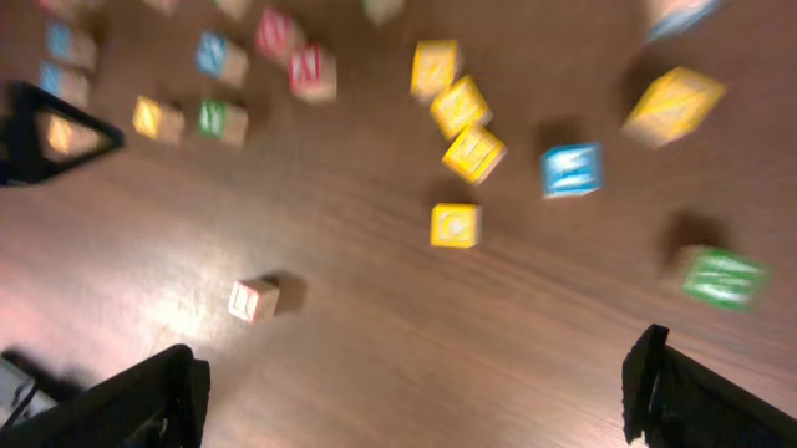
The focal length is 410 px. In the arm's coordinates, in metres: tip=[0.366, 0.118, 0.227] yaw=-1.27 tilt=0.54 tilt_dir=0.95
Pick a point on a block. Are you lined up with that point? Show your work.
Block: pixel (477, 151)
Going straight down, the gripper lands at: (499, 265)
Offset right in the picture ≈ -0.013 m
Offset up in the picture ≈ 0.086 m
Picture right, in the arm's axes = (cos(yaw), sin(yaw)) = (cos(-1.27), sin(-1.27)) = (0.296, -0.955)
Picture up, in the arm's axes = (-sin(yaw), cos(yaw)) = (0.955, 0.296)
Move = offset right × picture right + offset up × picture up = -0.013 × (0.296, -0.955) + 0.086 × (0.955, 0.296) = (0.078, 0.038) m
New position = tip + move = (0.366, 0.118) + (0.078, 0.038) = (0.444, 0.156) m
Length of the move = √(0.078² + 0.038²) = 0.087 m
Lined up (within 0.02 m)? 0.087 ≥ 0.02, so no
